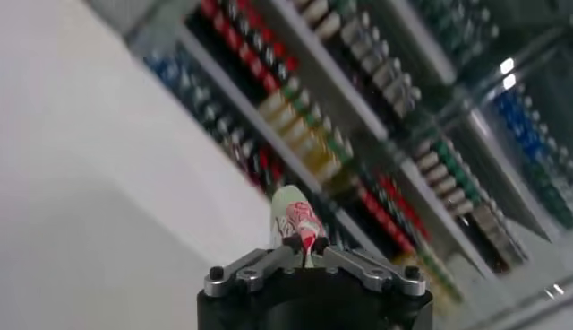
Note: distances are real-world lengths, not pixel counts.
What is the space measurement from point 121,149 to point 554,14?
4.900 feet

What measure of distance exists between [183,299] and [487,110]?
4.689 feet

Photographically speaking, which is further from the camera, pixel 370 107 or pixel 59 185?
pixel 370 107

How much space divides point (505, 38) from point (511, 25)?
0.063 metres

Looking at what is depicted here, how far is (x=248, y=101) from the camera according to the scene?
3.854ft

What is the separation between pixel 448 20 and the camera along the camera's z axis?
1.141 meters

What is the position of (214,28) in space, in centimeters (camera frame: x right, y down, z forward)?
(-27.5, -53.8, 112.0)

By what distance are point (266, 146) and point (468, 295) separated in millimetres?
1304

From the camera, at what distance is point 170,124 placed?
0.434 metres

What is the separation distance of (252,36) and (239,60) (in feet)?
0.334

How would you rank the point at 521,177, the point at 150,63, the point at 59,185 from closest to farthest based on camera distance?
the point at 59,185 < the point at 150,63 < the point at 521,177

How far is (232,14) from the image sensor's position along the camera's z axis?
110.6cm

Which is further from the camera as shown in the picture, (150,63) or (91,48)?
(150,63)

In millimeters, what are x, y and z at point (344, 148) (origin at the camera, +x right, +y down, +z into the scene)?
(249, -93, 1279)

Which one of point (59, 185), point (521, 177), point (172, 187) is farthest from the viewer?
point (521, 177)

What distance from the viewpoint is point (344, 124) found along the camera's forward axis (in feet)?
4.976

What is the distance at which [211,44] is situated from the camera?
114.6 centimetres

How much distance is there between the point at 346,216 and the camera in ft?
4.301

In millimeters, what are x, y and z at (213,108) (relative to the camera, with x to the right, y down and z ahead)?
(-317, -267, 1280)

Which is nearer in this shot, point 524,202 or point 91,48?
point 91,48

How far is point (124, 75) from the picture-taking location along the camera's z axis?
1.350 feet

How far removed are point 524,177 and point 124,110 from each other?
1.635 metres

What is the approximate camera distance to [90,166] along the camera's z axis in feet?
0.907
